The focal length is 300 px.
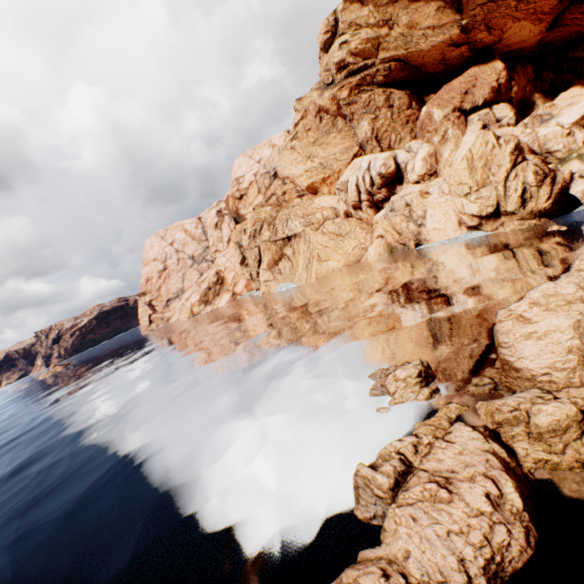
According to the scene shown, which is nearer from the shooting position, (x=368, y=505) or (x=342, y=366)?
(x=368, y=505)

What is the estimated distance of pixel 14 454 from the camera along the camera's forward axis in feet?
80.3

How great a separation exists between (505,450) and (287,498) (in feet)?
18.6

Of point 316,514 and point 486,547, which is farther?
point 316,514

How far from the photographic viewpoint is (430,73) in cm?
4004

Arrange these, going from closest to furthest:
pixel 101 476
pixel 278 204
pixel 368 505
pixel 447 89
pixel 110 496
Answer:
pixel 368 505 < pixel 110 496 < pixel 101 476 < pixel 447 89 < pixel 278 204

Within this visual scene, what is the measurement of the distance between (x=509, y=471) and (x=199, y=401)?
1600cm

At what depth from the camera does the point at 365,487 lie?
7.43 m

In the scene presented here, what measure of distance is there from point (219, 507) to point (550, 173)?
3000 centimetres

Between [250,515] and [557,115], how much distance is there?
4061 centimetres

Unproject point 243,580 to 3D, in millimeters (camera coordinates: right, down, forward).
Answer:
(-1111, 6520, 6961)

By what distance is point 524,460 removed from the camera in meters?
6.70

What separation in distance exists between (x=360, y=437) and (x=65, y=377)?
73833mm

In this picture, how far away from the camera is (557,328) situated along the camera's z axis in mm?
7720

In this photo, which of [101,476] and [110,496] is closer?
[110,496]

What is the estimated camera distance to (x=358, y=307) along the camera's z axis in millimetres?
23178

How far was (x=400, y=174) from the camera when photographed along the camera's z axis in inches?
1661

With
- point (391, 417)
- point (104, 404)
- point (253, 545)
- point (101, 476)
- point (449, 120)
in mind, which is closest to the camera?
point (253, 545)

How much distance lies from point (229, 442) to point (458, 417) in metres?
8.73

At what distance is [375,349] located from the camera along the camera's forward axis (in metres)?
15.3

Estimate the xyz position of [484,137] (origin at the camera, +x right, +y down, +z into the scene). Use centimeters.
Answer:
(1570, -1263, 2481)

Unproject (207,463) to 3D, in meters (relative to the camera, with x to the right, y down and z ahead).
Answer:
(-3.29, 6.68, 11.92)

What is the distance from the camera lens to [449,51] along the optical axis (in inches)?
1378
